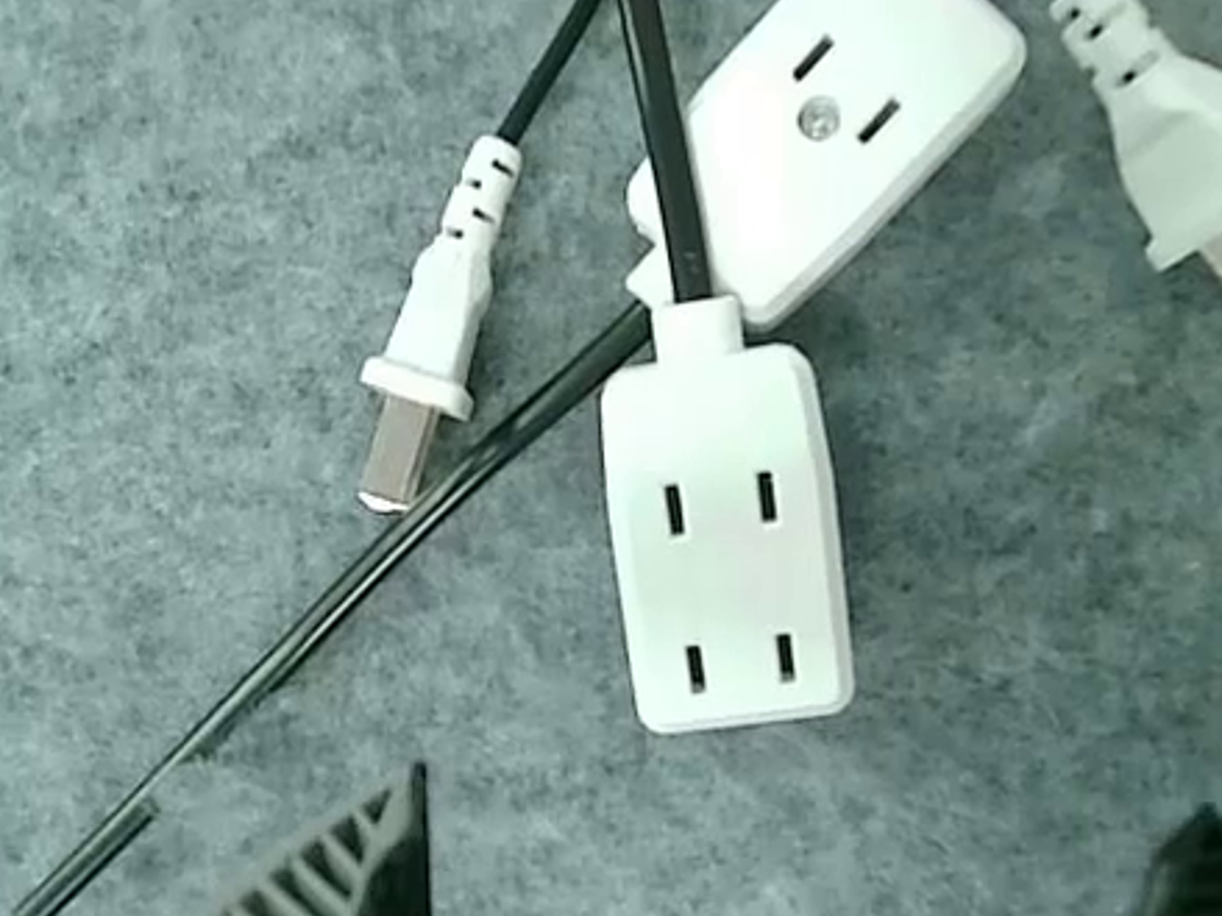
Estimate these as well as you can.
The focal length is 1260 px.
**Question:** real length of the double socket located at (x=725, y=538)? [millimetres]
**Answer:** 56 mm

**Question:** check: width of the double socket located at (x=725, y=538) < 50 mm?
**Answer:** Yes

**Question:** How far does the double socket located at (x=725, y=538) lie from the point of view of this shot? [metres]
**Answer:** 0.163 m

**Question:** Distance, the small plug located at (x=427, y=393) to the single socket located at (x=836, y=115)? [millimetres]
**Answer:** 65 mm

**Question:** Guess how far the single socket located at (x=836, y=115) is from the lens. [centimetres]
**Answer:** 16.5 cm

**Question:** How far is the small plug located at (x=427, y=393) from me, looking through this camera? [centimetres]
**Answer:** 17.4 cm

